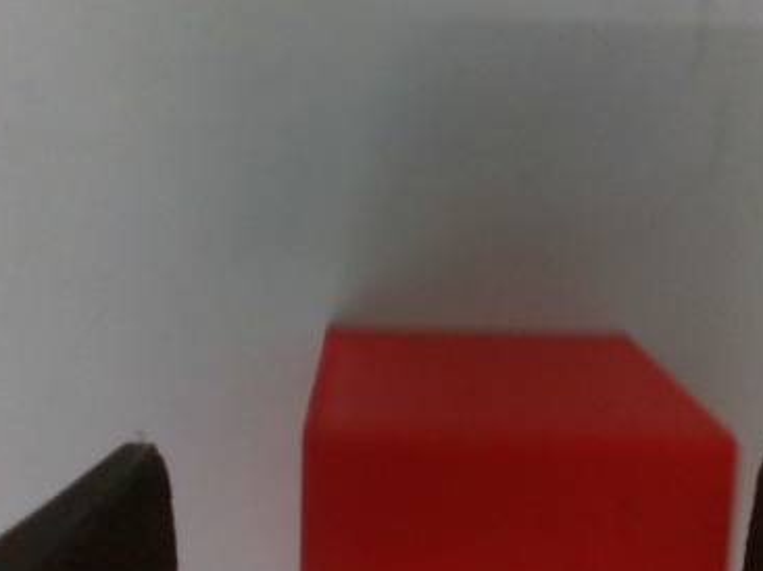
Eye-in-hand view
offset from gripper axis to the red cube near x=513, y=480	right 0.6cm, up 1.3cm
